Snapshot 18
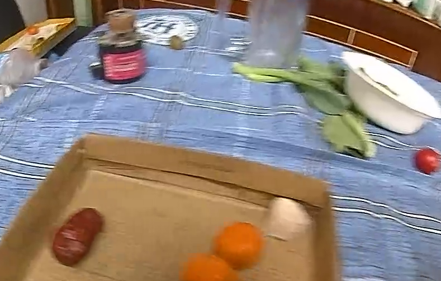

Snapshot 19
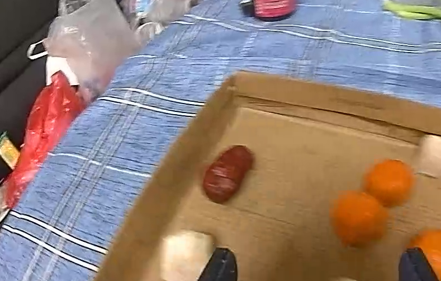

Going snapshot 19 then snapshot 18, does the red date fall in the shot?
Yes

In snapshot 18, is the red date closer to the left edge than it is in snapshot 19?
Yes

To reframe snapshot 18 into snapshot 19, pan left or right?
Left

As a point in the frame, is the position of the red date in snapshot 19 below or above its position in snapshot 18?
Above

